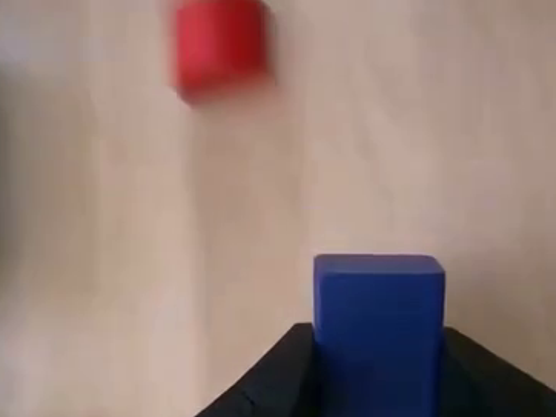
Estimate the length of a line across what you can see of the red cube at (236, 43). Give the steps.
Actual size ≈ 3.4 cm
Opposite edges: (175, 47), (271, 42)
Size in pixels = √((271 − 175)² + (47 − 42)²) = 96 px
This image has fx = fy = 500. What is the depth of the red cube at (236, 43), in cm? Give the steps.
Depth = focal length × actual size ÷ size in pixels = 500 × 3.4 ÷ 96 = 17.7 cm
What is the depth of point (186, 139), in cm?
19.0
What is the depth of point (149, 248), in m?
0.194
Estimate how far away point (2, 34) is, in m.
0.221
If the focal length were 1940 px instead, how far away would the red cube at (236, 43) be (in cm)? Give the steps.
Depth = focal length × actual size ÷ size in pixels = 1940 × 3.4 ÷ 96 = 68.7 cm
